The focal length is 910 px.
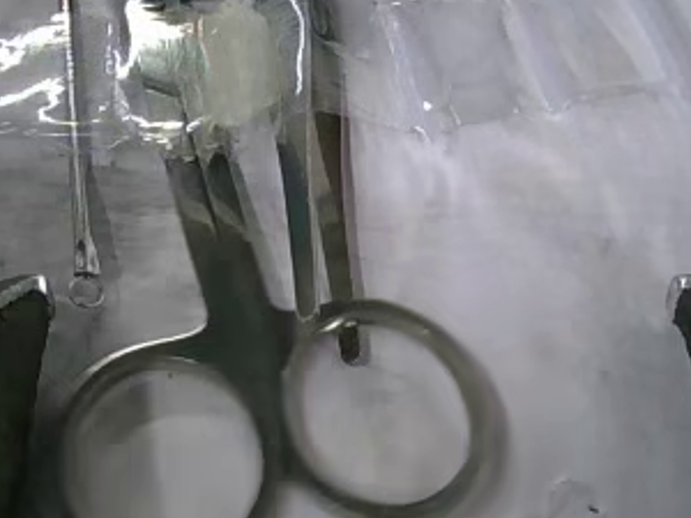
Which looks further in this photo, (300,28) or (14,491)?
(300,28)

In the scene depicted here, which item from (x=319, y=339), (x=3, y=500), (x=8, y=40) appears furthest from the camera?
(x=8, y=40)

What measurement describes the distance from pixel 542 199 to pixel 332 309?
0.101ft

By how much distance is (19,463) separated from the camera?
3.32 inches

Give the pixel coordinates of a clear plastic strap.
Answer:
(233,65)

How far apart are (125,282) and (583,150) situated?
61mm

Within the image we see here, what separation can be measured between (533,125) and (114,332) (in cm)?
6.1

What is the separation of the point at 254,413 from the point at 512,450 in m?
0.027

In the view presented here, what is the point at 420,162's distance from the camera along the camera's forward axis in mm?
117

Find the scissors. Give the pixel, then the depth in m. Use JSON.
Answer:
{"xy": [243, 348], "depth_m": 0.100}

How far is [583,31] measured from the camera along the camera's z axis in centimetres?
13.1

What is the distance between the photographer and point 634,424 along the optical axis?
97 millimetres

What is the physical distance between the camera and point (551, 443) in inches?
3.78

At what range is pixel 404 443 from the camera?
95 mm

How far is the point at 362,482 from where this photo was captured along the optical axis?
3.62 inches

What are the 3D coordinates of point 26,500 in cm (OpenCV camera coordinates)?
(-3.2, 2.4, 8.7)

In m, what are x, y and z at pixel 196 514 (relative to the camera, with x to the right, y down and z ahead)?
(-0.015, 0.026, 0.089)

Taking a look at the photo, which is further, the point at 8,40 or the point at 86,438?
the point at 8,40

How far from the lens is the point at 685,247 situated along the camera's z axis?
0.111 meters
